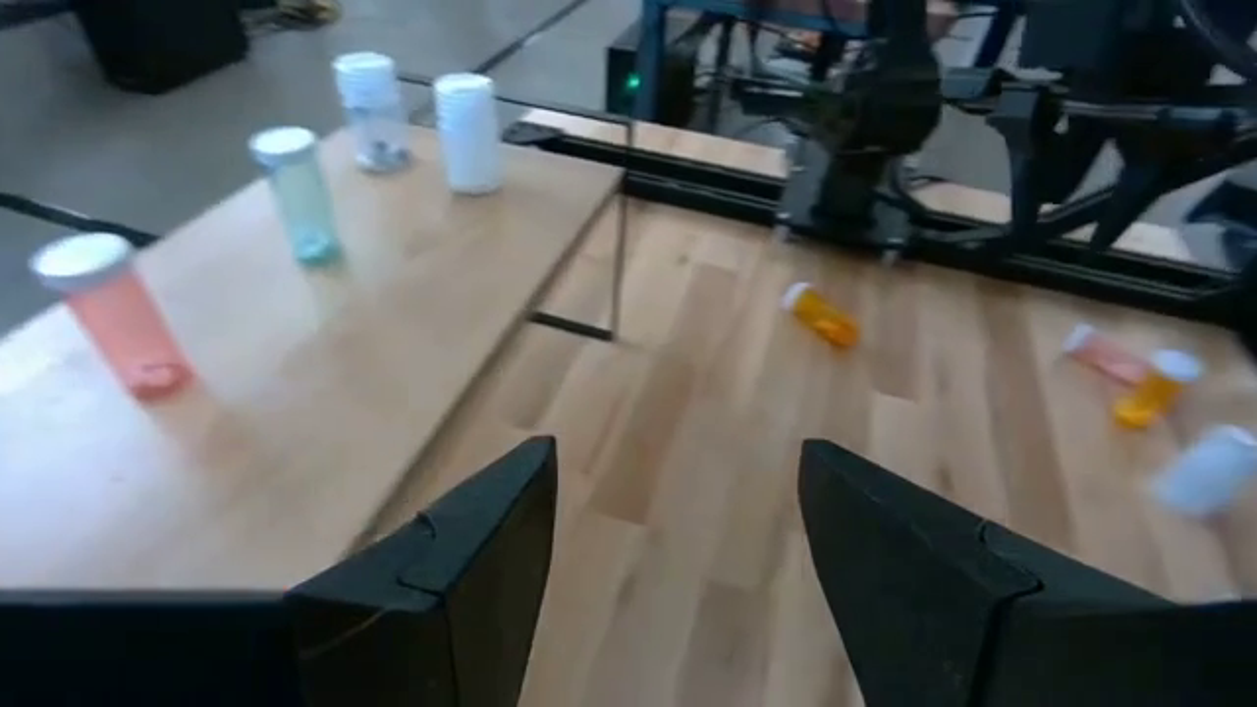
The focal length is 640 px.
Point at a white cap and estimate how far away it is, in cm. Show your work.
Pixel: (281, 146)
Edges: (252, 150), (316, 141)
Size in pixels = sqrt((316 - 252)^2 + (150 - 141)^2) = 65 px
Real size: about 2.7 cm
Distance from the camera = focal length * real size / size in pixels = 640 * 2.7 / 65 = 26.6 cm
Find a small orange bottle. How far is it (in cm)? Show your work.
Pixel: (827, 321)
Edges: (788, 289), (857, 341)
Size in pixels = sqrt((857 - 788)^2 + (341 - 289)^2) = 86 px
Real size: about 7.1 cm
Distance from the camera = focal length * real size / size in pixels = 640 * 7.1 / 86 = 52.8 cm
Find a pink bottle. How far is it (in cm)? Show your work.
Pixel: (85, 268)
Edges: (66, 239), (182, 384)
Size in pixels = sqrt((182 - 66)^2 + (384 - 239)^2) = 186 px
Real size: about 6.5 cm
Distance from the camera = focal length * real size / size in pixels = 640 * 6.5 / 186 = 22.4 cm
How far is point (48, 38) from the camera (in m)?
2.846
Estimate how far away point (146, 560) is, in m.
0.207
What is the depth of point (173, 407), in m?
0.252
